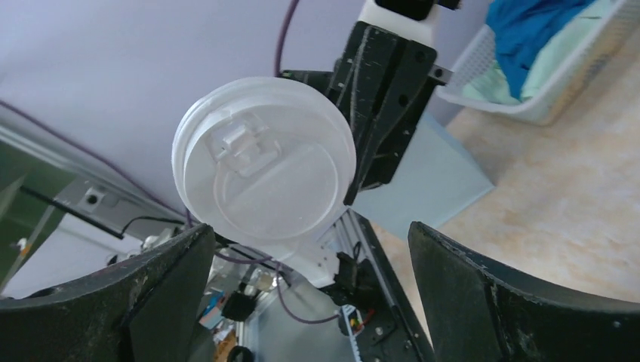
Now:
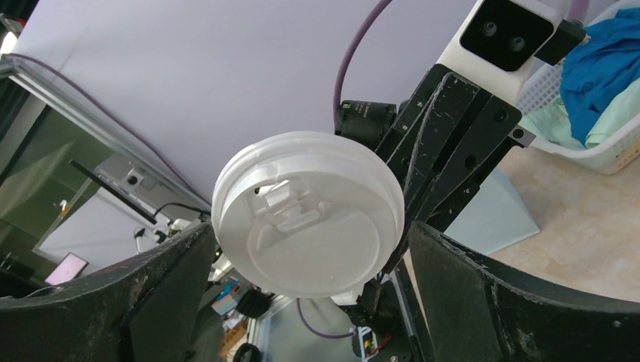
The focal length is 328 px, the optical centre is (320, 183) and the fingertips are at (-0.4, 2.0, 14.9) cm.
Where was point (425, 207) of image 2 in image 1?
[371, 141]
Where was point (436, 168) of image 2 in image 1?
[375, 109]
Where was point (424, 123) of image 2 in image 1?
[356, 73]
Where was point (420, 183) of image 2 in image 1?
[363, 123]
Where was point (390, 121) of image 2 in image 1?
[328, 83]
